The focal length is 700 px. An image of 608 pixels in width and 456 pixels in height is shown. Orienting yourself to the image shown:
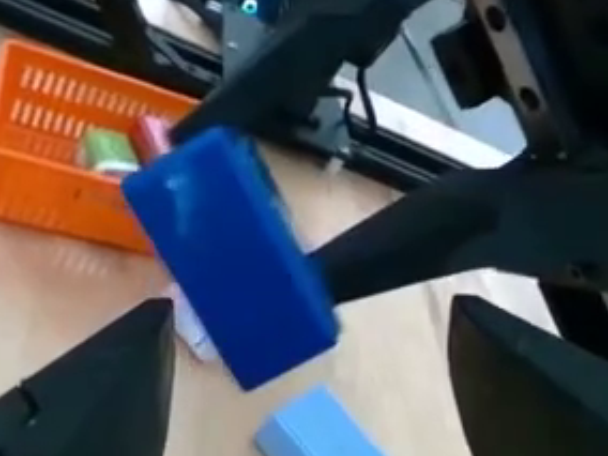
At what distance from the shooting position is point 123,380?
77 mm

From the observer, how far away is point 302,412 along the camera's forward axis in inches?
14.34

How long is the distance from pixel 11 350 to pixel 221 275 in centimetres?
27.3

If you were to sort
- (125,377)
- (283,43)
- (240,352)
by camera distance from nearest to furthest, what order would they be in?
(125,377) → (240,352) → (283,43)

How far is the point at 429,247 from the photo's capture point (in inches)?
5.78

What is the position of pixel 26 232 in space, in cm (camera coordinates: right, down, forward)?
(-15.9, 0.2, 38.8)

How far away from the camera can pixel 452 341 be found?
107 mm

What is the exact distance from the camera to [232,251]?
96mm

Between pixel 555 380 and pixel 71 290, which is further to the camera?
pixel 71 290

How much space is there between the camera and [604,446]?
6.9 cm

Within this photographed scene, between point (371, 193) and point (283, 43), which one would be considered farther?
point (371, 193)

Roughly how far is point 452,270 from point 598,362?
6.6cm

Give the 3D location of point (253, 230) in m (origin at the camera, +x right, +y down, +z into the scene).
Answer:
(-0.007, 0.000, 0.095)

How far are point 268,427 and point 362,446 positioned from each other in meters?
0.051

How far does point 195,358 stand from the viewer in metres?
0.387

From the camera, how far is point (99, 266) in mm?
398

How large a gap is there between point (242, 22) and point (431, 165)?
238mm

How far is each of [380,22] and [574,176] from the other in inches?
2.00

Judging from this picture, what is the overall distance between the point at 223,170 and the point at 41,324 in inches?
11.43

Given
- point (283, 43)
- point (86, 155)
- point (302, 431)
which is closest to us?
point (283, 43)

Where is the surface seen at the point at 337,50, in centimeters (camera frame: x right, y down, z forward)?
(0.6, -3.5, 13.6)

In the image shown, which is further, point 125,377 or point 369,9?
point 369,9

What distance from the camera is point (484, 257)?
0.494ft
